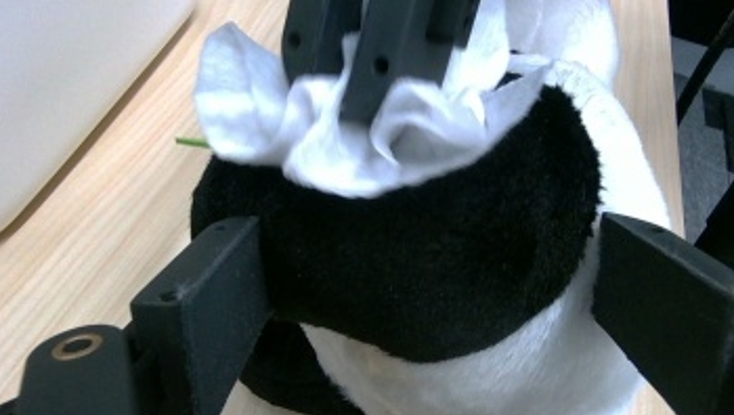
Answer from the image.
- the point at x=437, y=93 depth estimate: 7.3 cm.
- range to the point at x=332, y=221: 9.9 cm.
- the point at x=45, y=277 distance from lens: 22.5 cm.
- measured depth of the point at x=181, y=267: 7.2 cm.
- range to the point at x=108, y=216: 24.5 cm.
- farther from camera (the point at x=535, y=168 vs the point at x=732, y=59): The point at x=732, y=59.
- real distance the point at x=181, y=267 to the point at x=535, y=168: 7.1 cm.
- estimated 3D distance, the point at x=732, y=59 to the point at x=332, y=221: 161.7 cm.
